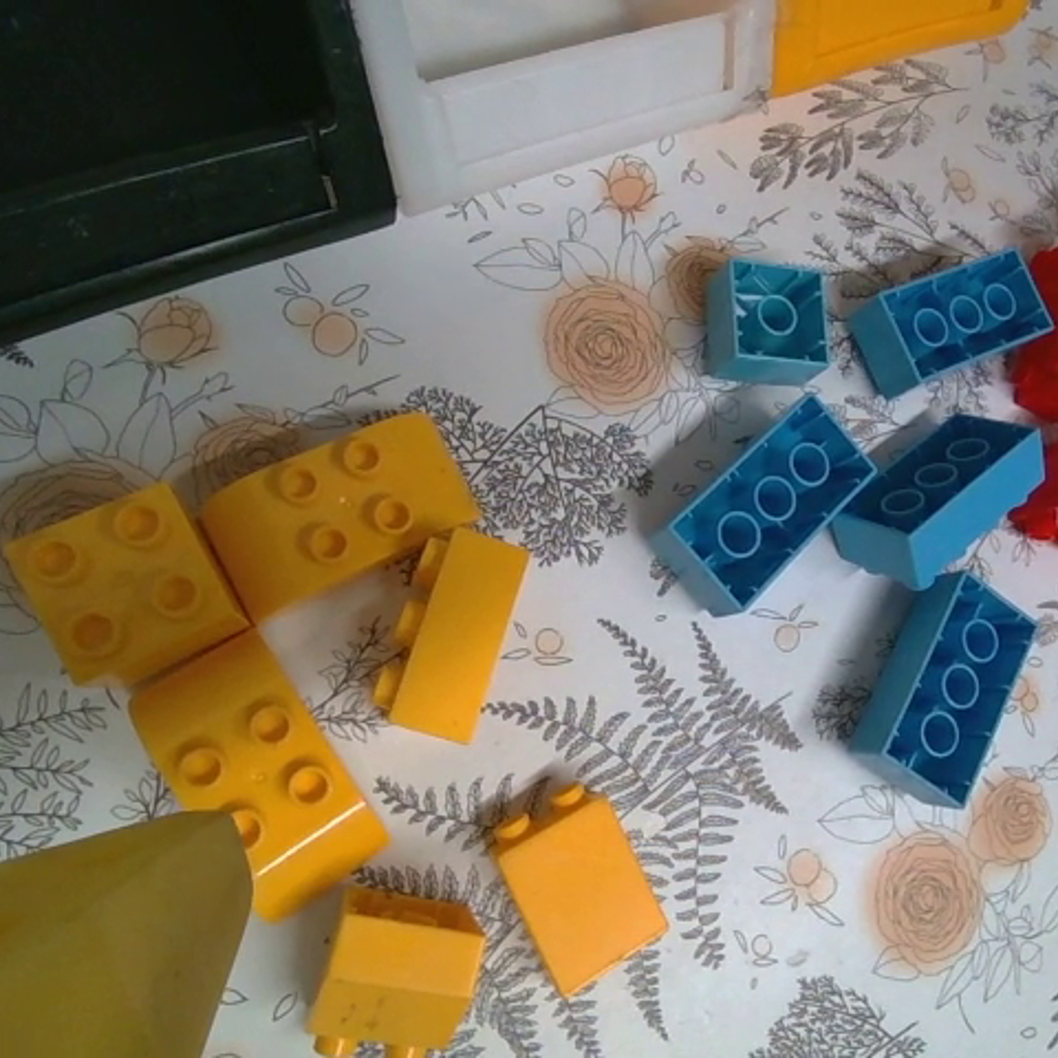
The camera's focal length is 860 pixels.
Prompt: To widen the gap between the orange-yellow lego near (126,589) and the orange-yellow brick near (351,505) by moving only the orange-yellow lego near (126,589), should it be shoved left or right in the image?
Response: left

Prompt: A point one quarter of the way from the orange-yellow brick near (351,505) toward the light blue lego near (752,519) lies on which side of the orange-yellow brick near (351,505), left or right?
Response: right

Prompt: To slide the orange-yellow lego near (126,589) to the horizontal centre of the photo, which way should it move, left or right?
Response: right

